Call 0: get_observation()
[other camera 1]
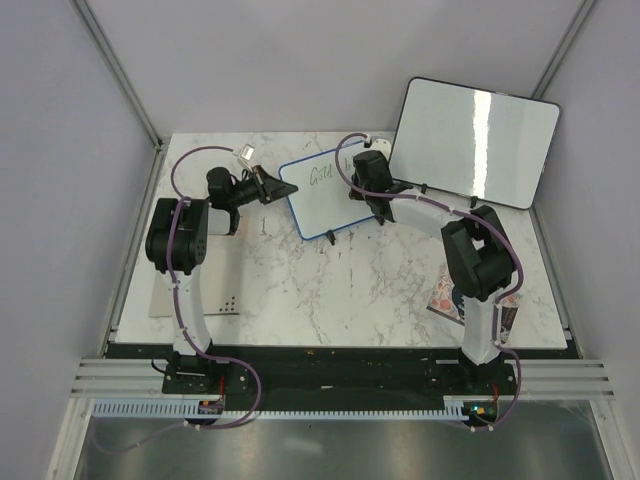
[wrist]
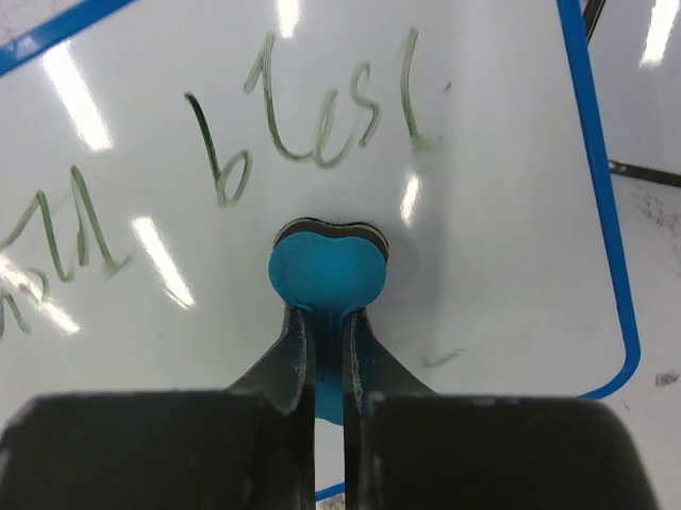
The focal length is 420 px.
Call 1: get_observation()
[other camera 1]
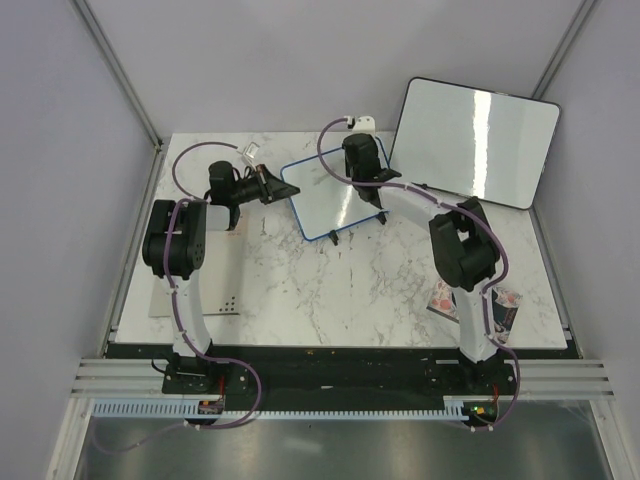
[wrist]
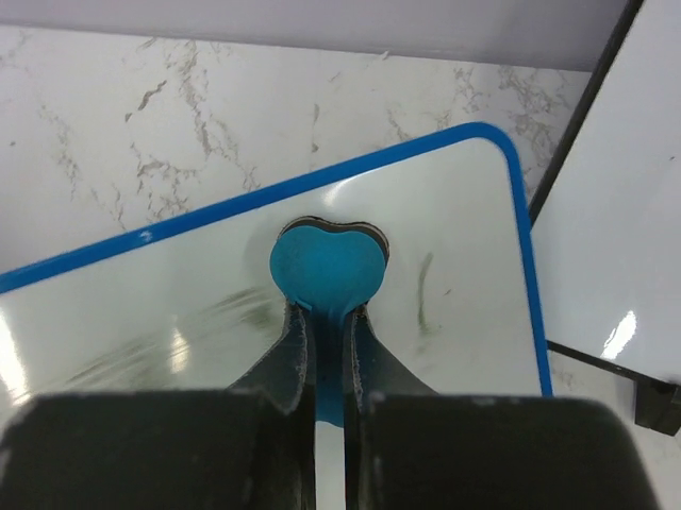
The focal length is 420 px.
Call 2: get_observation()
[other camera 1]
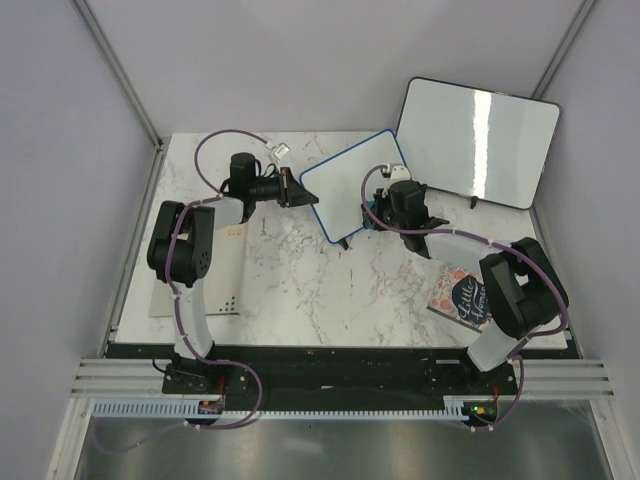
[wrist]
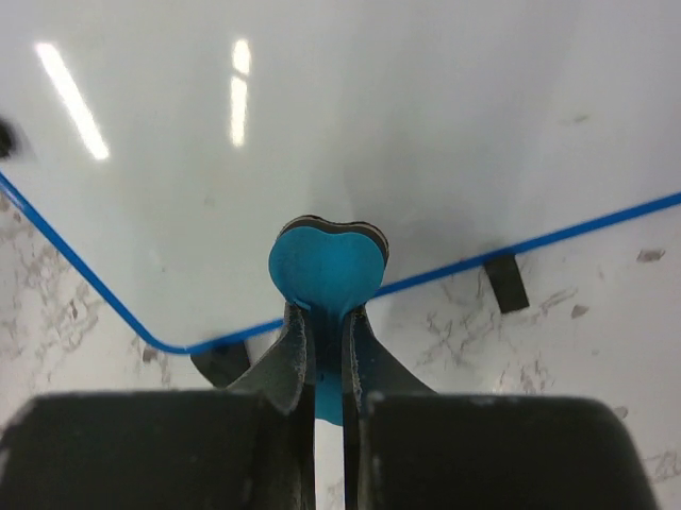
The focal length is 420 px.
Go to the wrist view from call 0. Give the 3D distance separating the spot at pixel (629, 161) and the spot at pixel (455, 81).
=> About 11.1 centimetres.
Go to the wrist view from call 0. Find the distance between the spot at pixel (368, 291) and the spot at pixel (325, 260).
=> About 1.6 centimetres.
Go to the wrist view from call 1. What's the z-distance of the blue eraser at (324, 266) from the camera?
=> About 12.7 centimetres.
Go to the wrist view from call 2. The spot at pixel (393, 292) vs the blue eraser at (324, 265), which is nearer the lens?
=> The blue eraser at (324, 265).
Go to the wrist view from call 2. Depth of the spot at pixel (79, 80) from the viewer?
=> About 17.3 centimetres.
